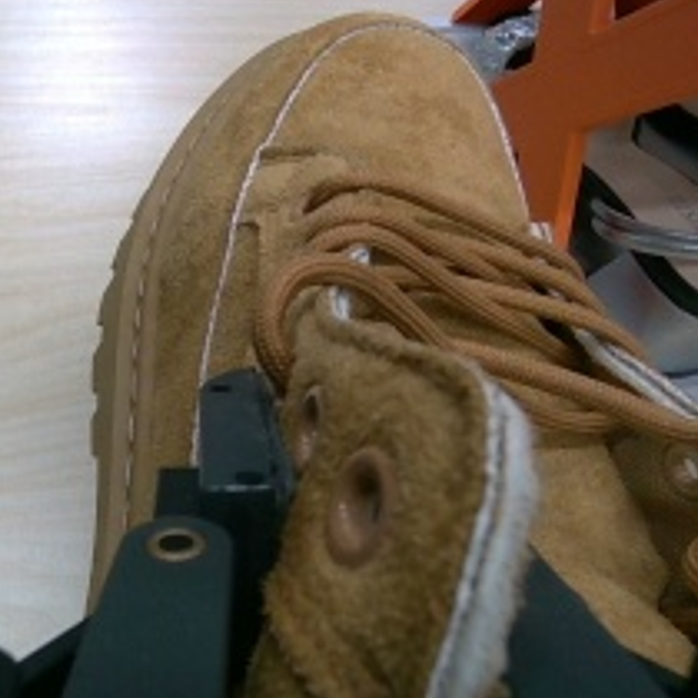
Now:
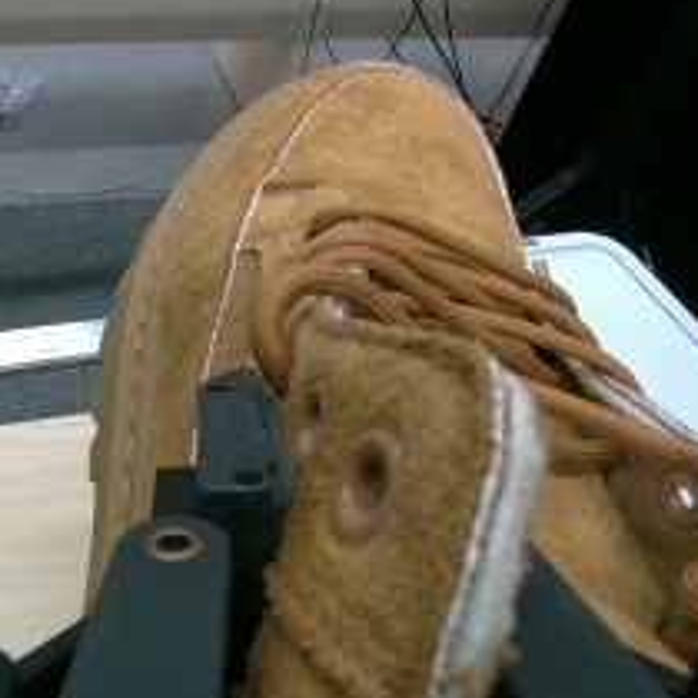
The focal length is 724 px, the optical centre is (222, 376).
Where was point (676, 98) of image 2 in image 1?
out of view
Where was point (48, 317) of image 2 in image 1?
hidden
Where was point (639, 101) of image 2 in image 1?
out of view
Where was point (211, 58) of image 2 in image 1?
out of view
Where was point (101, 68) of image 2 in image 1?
out of view
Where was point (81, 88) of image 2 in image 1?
out of view
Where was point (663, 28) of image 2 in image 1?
out of view
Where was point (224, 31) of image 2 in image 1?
out of view
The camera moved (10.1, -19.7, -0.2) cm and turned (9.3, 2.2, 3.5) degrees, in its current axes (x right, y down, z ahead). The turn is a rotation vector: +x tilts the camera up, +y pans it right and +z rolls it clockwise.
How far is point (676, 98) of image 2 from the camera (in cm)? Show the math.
In image 1: out of view, so can't triangulate
Estimated depth ≈ 120.3 cm
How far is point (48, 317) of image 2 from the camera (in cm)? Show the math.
In image 1: hidden, so can't triangulate
Estimated depth ≈ 138.3 cm
